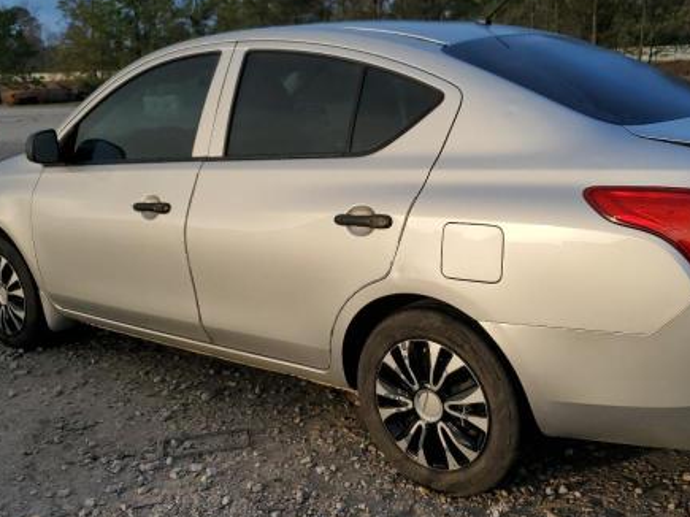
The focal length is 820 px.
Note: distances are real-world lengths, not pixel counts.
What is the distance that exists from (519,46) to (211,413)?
215cm

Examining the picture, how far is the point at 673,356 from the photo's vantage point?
2315 millimetres

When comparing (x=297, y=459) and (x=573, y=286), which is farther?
(x=297, y=459)

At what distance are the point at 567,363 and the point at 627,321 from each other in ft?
0.82

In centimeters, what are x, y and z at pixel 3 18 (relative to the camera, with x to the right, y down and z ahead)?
(-2331, -1648, 5732)

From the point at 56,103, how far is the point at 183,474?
45180 mm

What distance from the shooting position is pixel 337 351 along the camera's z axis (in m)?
3.14

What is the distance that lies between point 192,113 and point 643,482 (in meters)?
2.43

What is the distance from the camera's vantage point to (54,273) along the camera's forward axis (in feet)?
14.1

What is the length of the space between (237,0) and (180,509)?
4779cm

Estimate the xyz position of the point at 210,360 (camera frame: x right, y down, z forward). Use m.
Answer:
(-0.73, 0.56, 4.50)

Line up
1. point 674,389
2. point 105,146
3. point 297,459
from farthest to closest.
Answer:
point 105,146 > point 297,459 > point 674,389

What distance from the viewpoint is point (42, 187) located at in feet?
14.1

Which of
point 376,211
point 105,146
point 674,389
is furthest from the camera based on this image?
point 105,146

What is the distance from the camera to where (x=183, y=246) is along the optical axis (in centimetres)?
353

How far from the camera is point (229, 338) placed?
3533 millimetres

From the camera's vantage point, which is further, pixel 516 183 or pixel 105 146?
pixel 105 146

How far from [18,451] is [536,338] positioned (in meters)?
2.34

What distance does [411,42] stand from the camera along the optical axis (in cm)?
309

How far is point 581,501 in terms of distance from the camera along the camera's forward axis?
290 cm

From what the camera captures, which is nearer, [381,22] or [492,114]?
[492,114]

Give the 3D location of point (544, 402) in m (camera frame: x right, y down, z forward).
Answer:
(0.65, 0.46, 2.60)

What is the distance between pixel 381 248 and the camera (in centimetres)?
285
